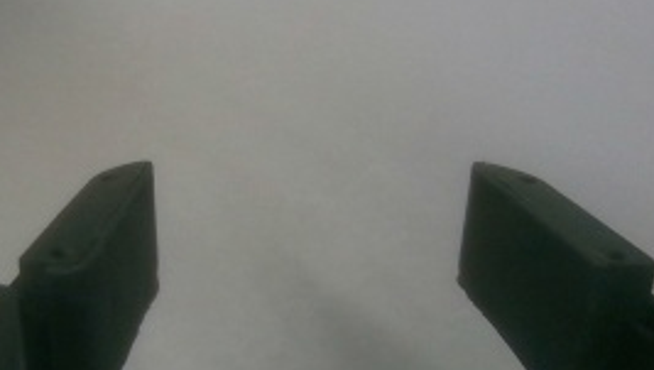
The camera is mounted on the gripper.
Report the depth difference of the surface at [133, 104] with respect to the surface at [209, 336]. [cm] 4.4 centimetres
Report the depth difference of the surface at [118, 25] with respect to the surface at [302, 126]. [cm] 2.8 centimetres
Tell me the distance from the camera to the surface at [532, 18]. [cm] 21.5 centimetres
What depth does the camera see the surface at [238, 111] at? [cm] 19.3 centimetres
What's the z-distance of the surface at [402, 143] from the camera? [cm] 18.5 centimetres
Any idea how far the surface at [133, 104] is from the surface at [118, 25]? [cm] 4.7 centimetres
